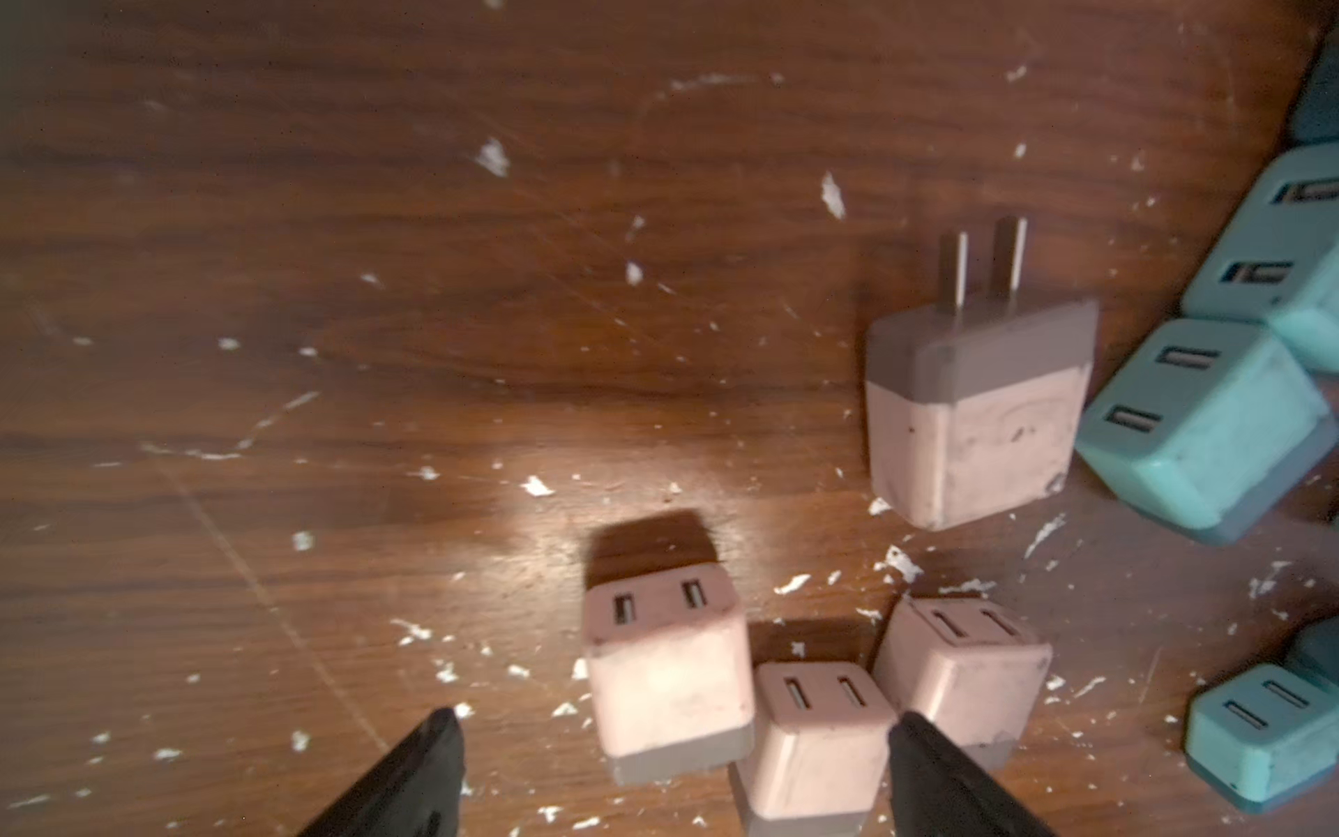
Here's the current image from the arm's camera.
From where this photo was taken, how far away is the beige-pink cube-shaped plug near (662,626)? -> Around 11.4 cm.
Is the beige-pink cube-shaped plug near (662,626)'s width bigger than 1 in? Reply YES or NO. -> YES
